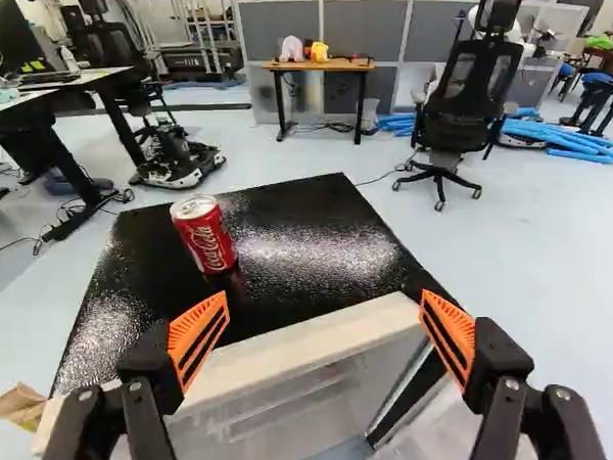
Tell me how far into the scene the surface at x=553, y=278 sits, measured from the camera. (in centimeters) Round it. 124 centimeters
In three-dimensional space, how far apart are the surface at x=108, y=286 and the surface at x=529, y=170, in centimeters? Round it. 304 centimeters
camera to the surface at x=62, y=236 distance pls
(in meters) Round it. 1.70 meters
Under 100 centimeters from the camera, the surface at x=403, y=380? Yep
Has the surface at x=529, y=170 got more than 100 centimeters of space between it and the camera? Yep
